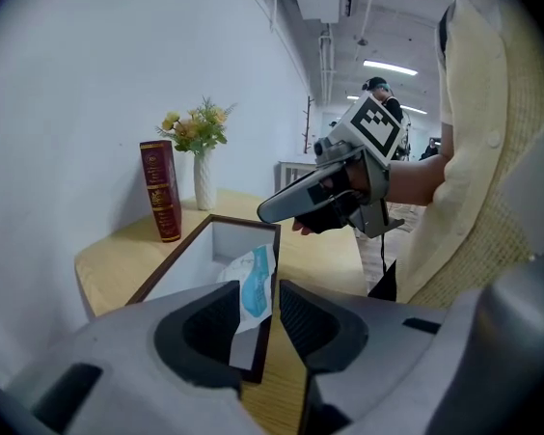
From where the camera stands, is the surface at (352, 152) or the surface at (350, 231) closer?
The surface at (352, 152)
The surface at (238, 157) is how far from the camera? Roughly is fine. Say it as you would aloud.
Eighty-two centimetres
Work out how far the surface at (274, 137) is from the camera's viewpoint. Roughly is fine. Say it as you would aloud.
One hundred thirty centimetres
